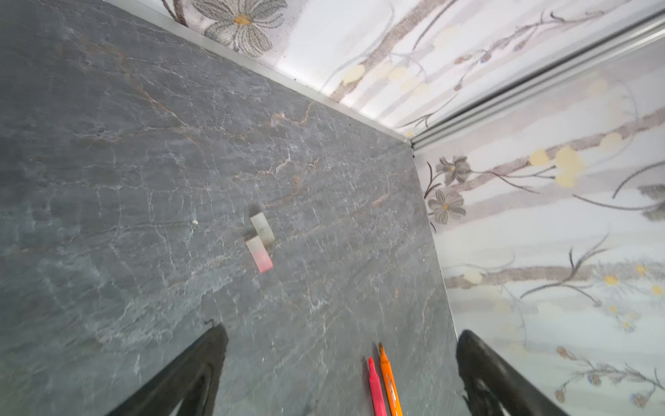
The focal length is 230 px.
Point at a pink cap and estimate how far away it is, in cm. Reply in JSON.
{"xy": [259, 255], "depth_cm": 24.7}
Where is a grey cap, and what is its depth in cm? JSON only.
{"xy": [262, 227], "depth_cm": 25.9}
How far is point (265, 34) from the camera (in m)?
0.32
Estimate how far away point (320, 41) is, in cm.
35.4
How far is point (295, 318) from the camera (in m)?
0.28
